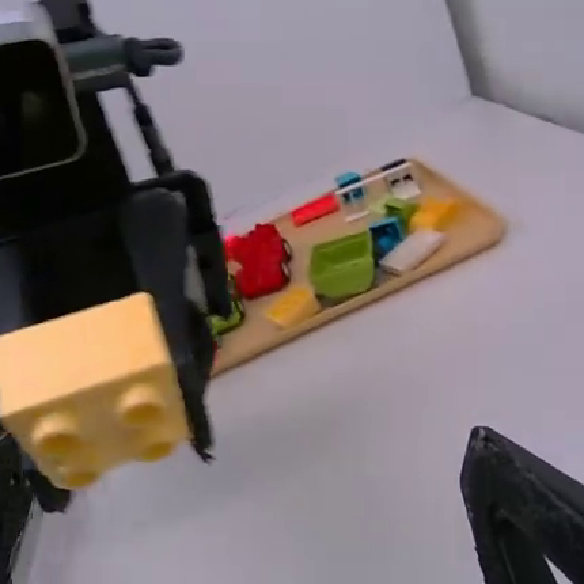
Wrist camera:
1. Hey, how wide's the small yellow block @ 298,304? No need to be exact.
roughly 2 in
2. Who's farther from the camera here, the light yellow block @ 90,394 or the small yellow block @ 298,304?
It would be the small yellow block.
